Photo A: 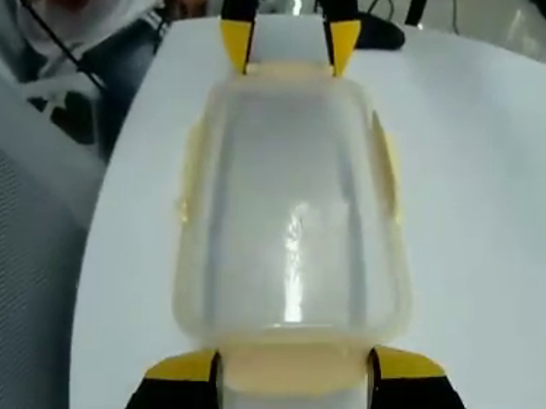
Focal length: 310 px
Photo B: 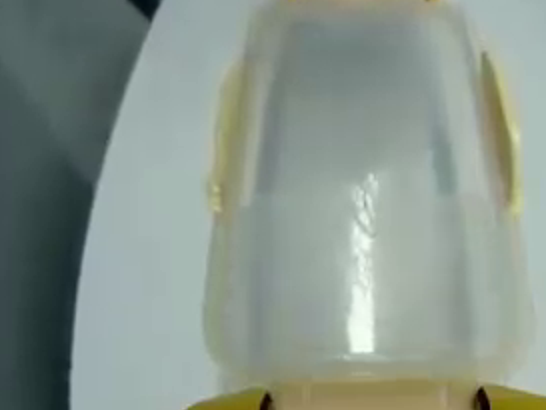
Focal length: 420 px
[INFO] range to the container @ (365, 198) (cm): 19
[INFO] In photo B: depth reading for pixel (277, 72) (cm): 23
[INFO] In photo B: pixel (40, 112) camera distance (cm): 26
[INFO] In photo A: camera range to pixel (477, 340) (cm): 18
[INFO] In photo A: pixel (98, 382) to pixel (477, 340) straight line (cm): 29
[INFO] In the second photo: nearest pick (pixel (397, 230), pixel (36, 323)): pixel (397, 230)
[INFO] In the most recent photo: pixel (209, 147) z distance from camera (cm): 26
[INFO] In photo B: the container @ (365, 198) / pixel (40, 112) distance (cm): 23
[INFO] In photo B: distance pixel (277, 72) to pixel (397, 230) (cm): 11
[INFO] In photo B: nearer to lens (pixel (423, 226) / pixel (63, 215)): pixel (423, 226)
